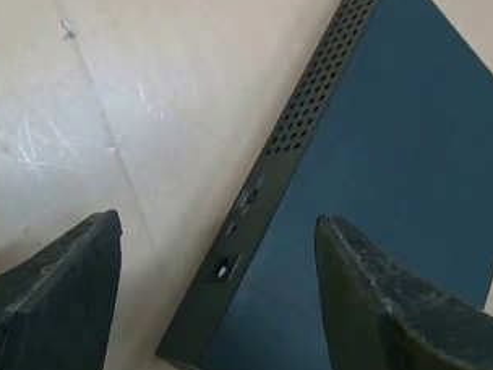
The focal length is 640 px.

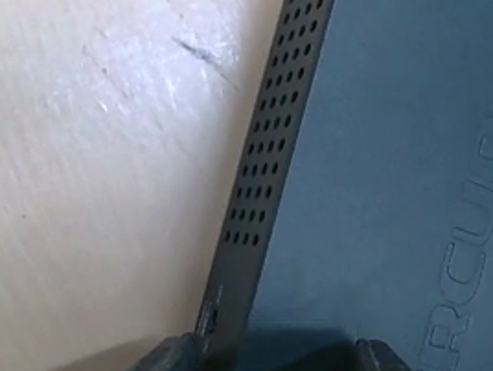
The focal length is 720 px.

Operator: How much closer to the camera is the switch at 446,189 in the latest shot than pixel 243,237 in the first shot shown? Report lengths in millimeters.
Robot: 34mm
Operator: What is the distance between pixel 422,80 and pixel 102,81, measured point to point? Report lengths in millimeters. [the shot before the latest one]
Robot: 115mm
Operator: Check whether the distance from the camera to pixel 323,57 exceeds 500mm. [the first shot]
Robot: no
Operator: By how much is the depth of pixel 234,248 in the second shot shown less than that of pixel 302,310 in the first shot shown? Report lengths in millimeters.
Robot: 37mm
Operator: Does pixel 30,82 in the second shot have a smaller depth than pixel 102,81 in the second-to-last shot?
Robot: yes
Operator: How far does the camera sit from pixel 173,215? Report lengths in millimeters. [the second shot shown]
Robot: 157mm
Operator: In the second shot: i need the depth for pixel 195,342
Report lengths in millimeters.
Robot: 151mm
